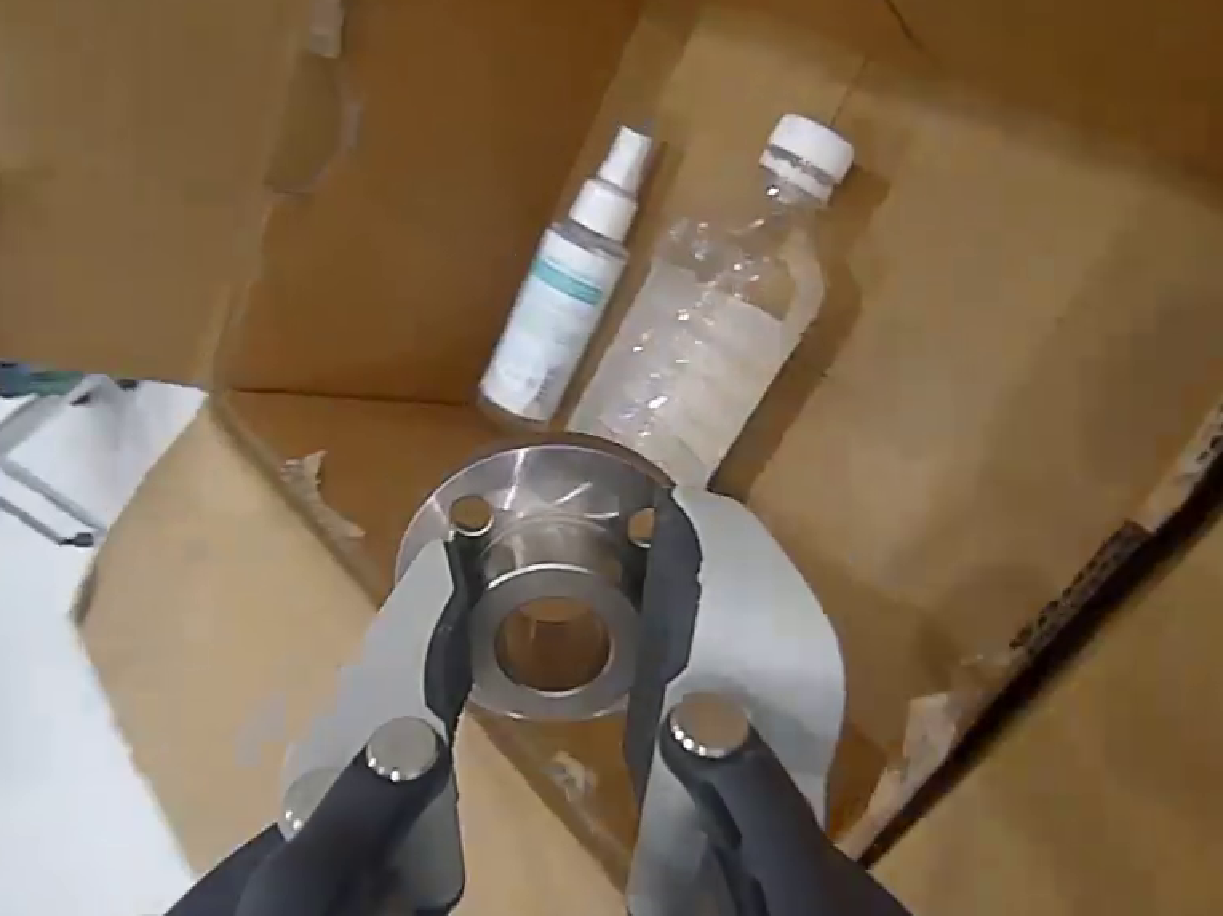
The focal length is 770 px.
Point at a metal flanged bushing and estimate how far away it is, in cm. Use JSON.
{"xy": [553, 561], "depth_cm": 11.9}
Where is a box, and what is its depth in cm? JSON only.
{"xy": [1143, 98], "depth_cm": 19.0}
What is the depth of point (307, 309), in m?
0.33
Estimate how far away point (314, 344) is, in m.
0.34
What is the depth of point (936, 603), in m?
0.29
